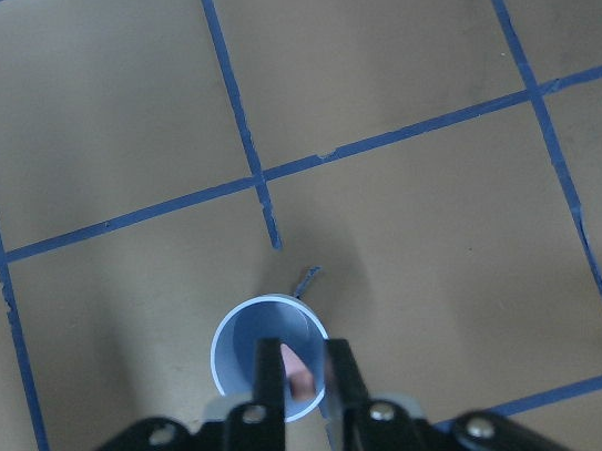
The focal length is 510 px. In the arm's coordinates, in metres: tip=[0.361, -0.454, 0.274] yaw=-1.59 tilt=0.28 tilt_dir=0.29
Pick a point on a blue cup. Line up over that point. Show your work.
Blue cup: pixel (281, 317)
Going straight down, the gripper lands at: (307, 319)
Gap right in the picture ≈ -0.022 m
Gap up in the picture ≈ -0.003 m
Picture right, in the arm's axes = (cos(yaw), sin(yaw)) = (cos(-1.59), sin(-1.59)) = (-0.019, -1.000)
Picture up, in the arm's axes = (-sin(yaw), cos(yaw)) = (1.000, -0.019)
Move = gap right × picture right + gap up × picture up = -0.022 × (-0.019, -1.000) + (-0.003) × (1.000, -0.019) = (-0.003, 0.022) m
New position = tip + move = (0.361, -0.454) + (-0.003, 0.022) = (0.358, -0.432) m
Distance to move = √((-0.003)² + 0.022²) = 0.022 m
Already lined up (within 0.02 m)? 0.022 ≥ 0.02, so no
